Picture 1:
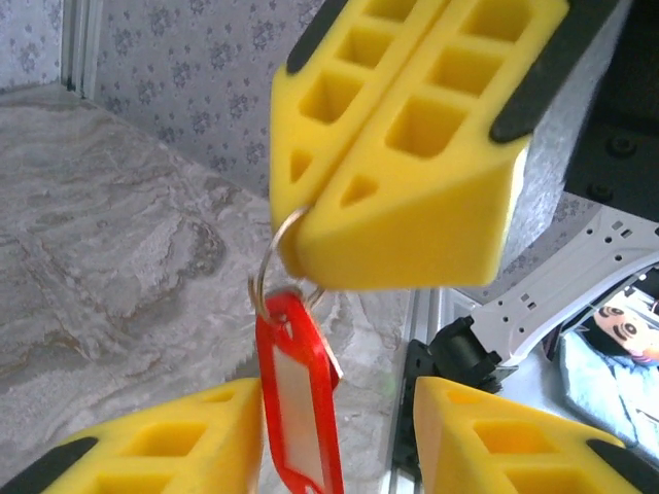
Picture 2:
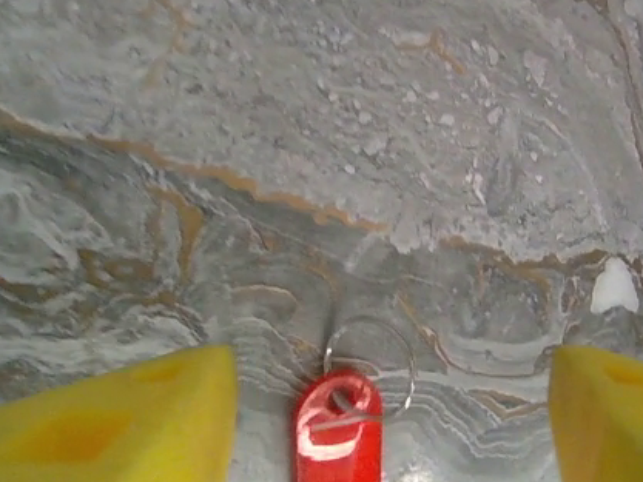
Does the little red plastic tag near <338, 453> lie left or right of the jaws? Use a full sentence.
Compared with the jaws, the little red plastic tag near <338, 453> is off to the left.

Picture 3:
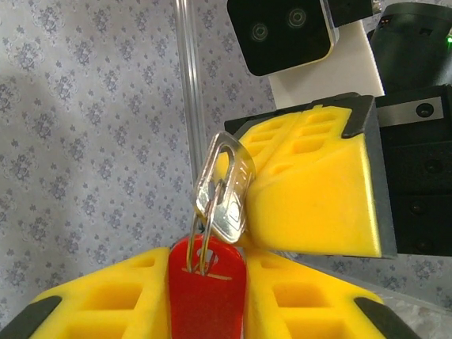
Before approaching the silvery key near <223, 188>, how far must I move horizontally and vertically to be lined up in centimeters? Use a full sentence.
Relative to where the gripper currently aims, the silvery key near <223, 188> lies 0.4 cm to the right and 3.2 cm up.

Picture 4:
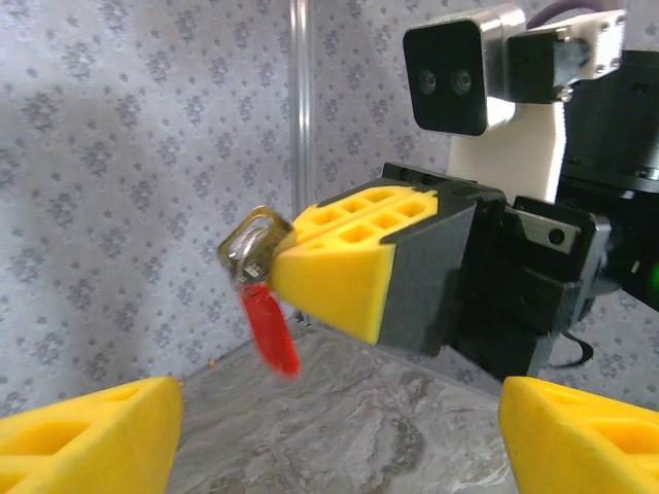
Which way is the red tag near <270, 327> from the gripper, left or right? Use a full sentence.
To center on the red tag near <270, 327>, the arm must translate left.

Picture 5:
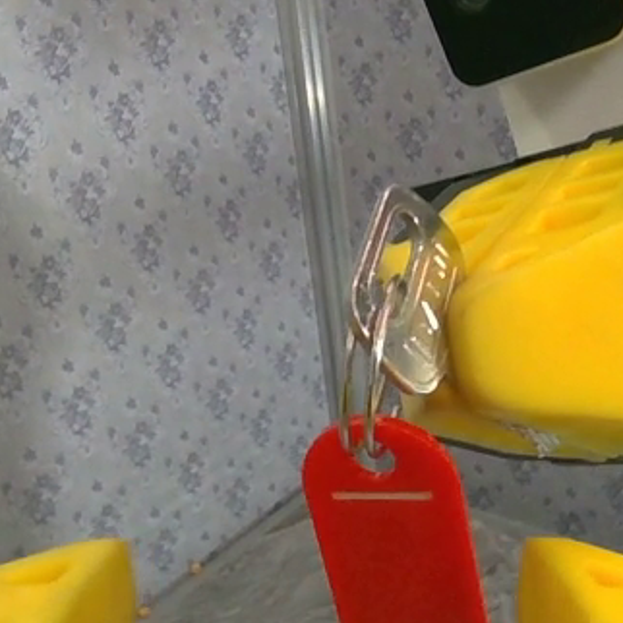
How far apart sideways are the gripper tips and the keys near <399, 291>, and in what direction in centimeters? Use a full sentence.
The TCP must translate sideways to align with the keys near <399, 291>, by 0.9 cm to the right.

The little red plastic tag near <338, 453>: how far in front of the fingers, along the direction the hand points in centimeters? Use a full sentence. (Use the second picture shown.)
The axial distance from the jaws to the little red plastic tag near <338, 453> is 2.9 cm.

